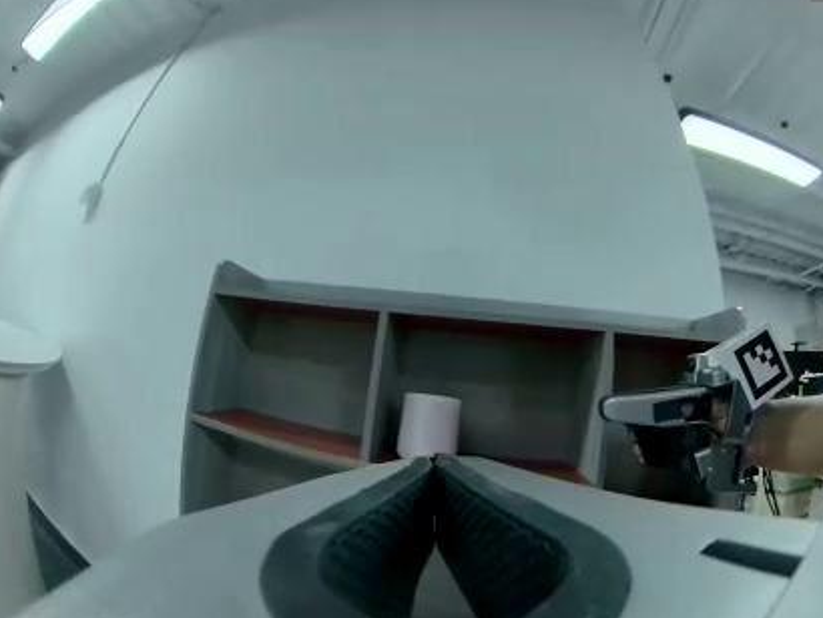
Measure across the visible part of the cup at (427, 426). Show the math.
Physical size ~ 7.9 cm
Edges: (401, 424), (459, 429)
Size in the image = sqrt((459 - 401)**2 + (429 - 424)**2) = 58 px
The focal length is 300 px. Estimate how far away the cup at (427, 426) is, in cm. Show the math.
Depth = focal length * physical size / size in the image = 300 * 7.9 / 58 = 40.9 cm
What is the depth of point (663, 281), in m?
0.51
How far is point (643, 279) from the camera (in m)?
0.52
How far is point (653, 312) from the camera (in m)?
0.50
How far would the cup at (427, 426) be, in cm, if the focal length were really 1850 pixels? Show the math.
Depth = focal length * physical size / size in the image = 1850 * 7.9 / 58 = 252.0 cm
